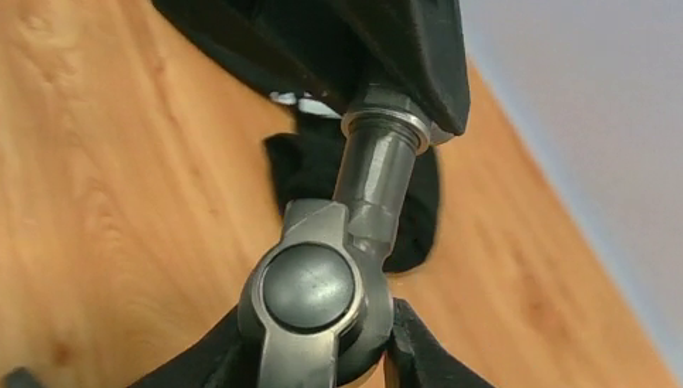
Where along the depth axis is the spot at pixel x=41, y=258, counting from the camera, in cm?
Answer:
39.1
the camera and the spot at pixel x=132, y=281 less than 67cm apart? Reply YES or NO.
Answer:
YES.
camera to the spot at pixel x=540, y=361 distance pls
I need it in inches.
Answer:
22.2
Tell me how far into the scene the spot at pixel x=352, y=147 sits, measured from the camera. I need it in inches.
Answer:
6.6
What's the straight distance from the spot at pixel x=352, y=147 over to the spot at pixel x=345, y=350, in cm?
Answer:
6.7
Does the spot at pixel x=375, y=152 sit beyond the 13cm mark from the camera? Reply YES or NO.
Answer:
YES.
